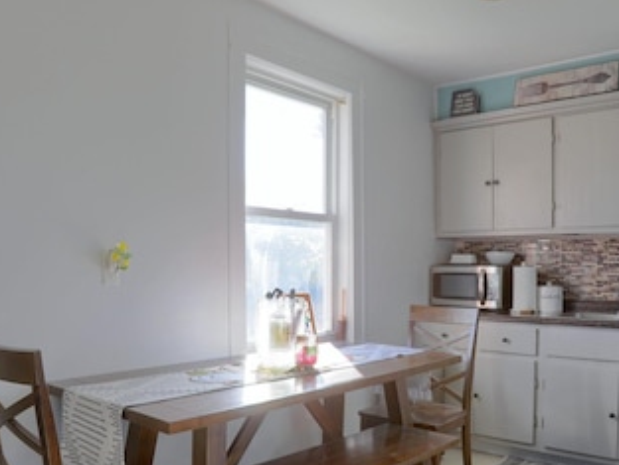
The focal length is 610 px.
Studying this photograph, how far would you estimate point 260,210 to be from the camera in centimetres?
320

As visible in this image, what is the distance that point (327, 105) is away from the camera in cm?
368

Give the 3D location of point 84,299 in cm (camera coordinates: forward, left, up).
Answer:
(240, 85, -26)

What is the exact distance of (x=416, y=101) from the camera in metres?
4.24

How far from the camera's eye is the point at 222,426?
1.92m

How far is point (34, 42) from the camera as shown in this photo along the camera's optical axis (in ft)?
7.68

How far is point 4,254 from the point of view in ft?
7.26

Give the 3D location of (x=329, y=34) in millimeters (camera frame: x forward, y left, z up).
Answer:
(3498, -124, 1097)

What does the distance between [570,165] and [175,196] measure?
2430 mm

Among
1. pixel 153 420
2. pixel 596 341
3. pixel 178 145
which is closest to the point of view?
pixel 153 420

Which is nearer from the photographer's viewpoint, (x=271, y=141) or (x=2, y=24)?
(x=2, y=24)

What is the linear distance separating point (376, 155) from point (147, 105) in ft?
5.29

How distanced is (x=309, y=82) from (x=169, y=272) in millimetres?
1386

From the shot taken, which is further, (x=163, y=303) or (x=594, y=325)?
(x=594, y=325)

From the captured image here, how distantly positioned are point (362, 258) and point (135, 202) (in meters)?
1.53

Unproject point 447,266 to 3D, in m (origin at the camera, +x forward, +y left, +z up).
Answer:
(4.19, -0.98, -0.24)

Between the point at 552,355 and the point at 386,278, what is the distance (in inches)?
44.0

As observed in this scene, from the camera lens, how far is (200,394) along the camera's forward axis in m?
2.07

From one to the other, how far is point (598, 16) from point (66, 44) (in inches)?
101

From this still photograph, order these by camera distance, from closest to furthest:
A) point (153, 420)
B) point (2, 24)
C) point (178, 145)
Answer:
point (153, 420)
point (2, 24)
point (178, 145)

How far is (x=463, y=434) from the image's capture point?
3.23 metres

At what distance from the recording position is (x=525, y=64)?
3902mm

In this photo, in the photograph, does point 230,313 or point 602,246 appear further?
point 602,246
